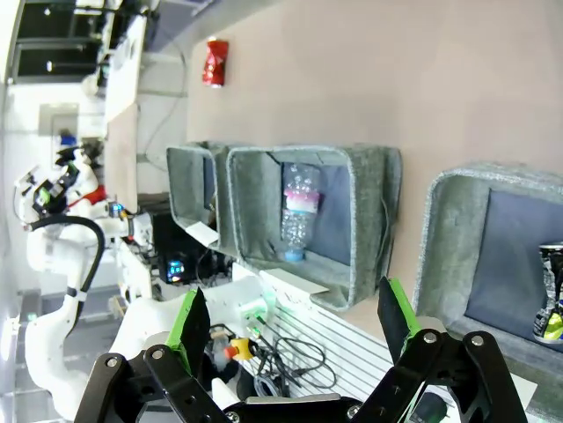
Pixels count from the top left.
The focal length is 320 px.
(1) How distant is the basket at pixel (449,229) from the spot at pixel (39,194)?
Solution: 0.794 m.
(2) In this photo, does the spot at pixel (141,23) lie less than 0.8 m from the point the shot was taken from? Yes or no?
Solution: No.
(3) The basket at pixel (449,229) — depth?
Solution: 0.328 m.
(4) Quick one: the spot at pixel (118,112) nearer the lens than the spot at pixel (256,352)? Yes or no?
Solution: No.
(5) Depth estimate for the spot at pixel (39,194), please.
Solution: 0.591 m.
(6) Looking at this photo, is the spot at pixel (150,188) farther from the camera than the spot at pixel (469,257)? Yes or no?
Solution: Yes.
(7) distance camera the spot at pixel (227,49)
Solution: 0.744 m.
